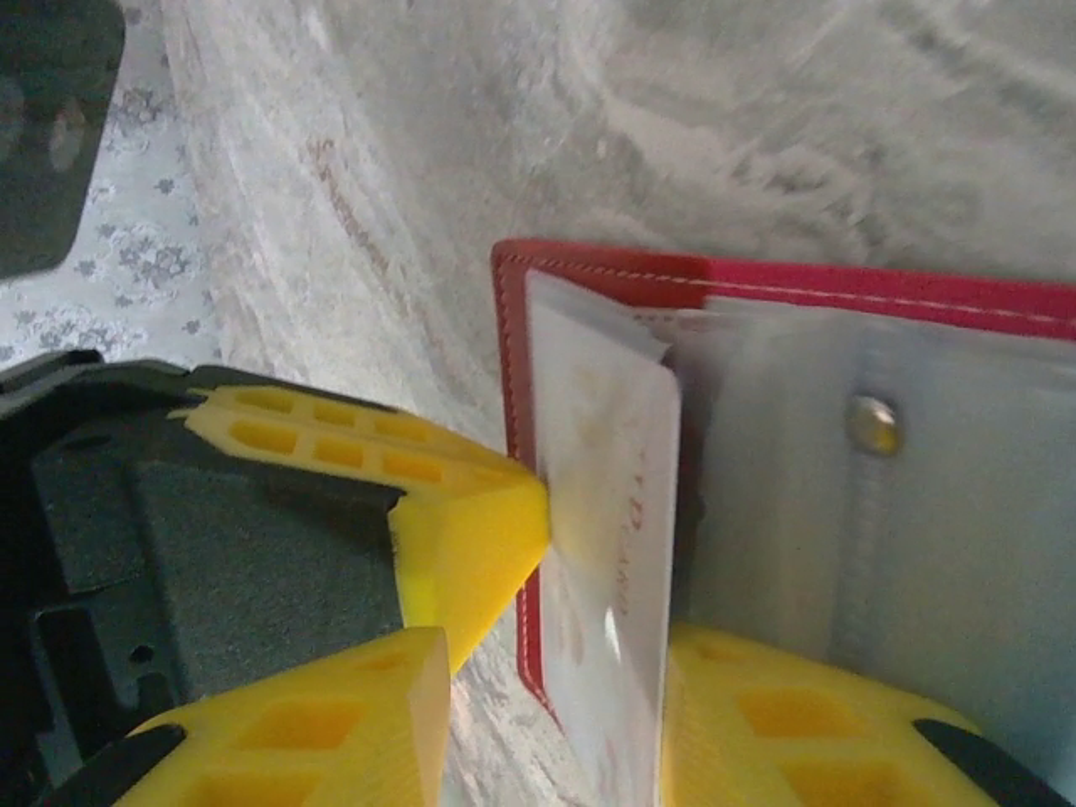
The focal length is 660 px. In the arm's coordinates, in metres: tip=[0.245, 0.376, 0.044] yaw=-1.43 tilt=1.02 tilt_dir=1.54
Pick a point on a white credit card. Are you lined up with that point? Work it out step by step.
White credit card: pixel (614, 506)
Spot straight below the gripper: (610, 626)
Gap right in the picture ~ 0.001 m
Gap up in the picture ~ 0.020 m
Picture right, in the arm's axes = (cos(yaw), sin(yaw)) = (cos(-1.43), sin(-1.43)) = (0.140, -0.990)
Picture up, in the arm's axes = (-sin(yaw), cos(yaw)) = (0.990, 0.140)
Move = gap right * picture right + gap up * picture up = 0.001 * (0.140, -0.990) + 0.020 * (0.990, 0.140) = (0.020, 0.002) m
Goal = tip + move = (0.245, 0.376) + (0.020, 0.002) = (0.265, 0.378) m
Distance to move = sqrt(0.020**2 + 0.002**2) = 0.02010 m
Lined up (within 0.02 m)? 0.02010 >= 0.02, so no
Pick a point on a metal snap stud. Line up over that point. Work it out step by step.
Metal snap stud: pixel (873, 426)
Spot straight below the gripper: (610, 626)
Gap right in the picture ~ 0.031 m
Gap up in the picture ~ 0.038 m
Picture right, in the arm's axes = (cos(yaw), sin(yaw)) = (cos(-1.43), sin(-1.43)) = (0.140, -0.990)
Picture up, in the arm's axes = (-sin(yaw), cos(yaw)) = (0.990, 0.140)
Move = gap right * picture right + gap up * picture up = 0.031 * (0.140, -0.990) + 0.038 * (0.990, 0.140) = (0.042, -0.025) m
Goal = tip + move = (0.245, 0.376) + (0.042, -0.025) = (0.287, 0.351) m
Distance to move = sqrt(0.042**2 + (-0.025)**2) = 0.049 m
Lined up before the move (within 0.02 m)? 0.049 >= 0.02, so no
